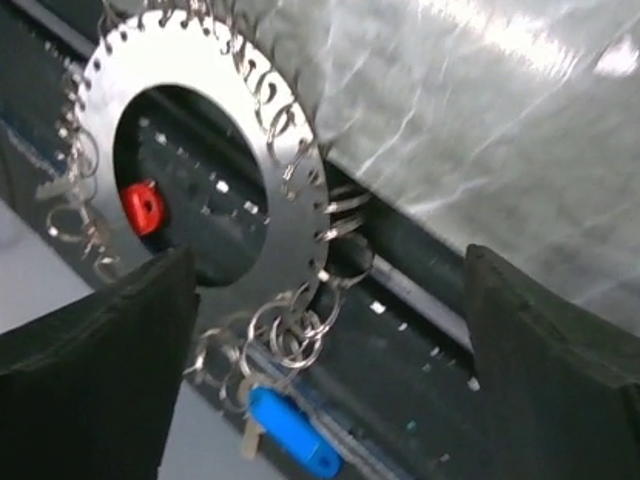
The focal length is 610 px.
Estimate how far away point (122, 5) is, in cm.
25.0
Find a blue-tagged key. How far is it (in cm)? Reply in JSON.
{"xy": [273, 412], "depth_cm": 25.2}
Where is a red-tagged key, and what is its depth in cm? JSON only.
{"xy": [144, 204], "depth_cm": 27.0}
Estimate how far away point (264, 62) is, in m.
0.211
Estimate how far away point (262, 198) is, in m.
0.235
